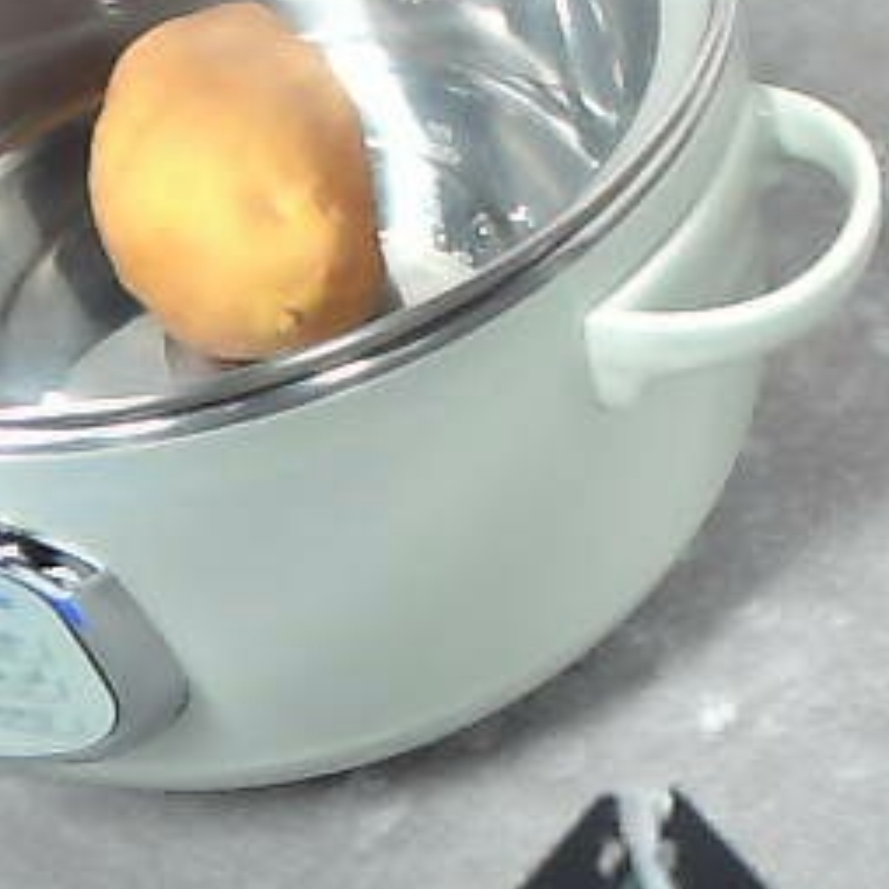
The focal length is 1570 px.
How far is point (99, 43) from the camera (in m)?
0.40
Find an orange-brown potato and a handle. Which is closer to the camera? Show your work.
Orange-brown potato: at (236, 218), depth ≈ 33.7 cm
Handle: at (638, 344), depth ≈ 27.9 cm
Compare the depths: 27.9 < 33.7
Answer: handle
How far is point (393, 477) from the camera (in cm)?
27.5
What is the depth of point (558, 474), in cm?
29.8
